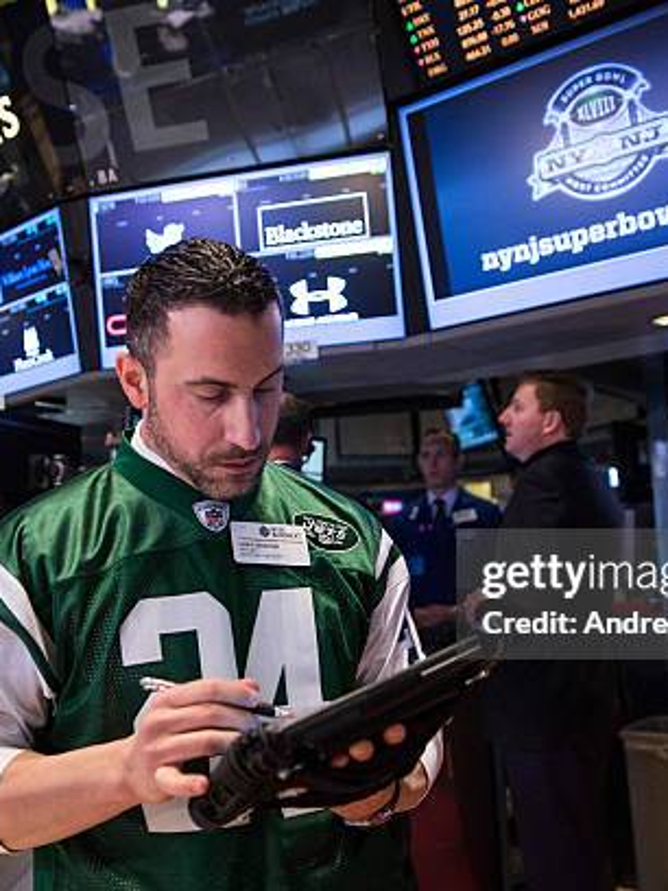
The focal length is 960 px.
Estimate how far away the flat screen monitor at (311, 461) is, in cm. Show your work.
Edges: (315, 436), (315, 481)
Physical span ≈ 23.4 cm
Apparent span = 481 − 436 = 45 px
Distance = focal length × physical span / apparent span = 960 × 23.4 / 45 = 499.2 cm
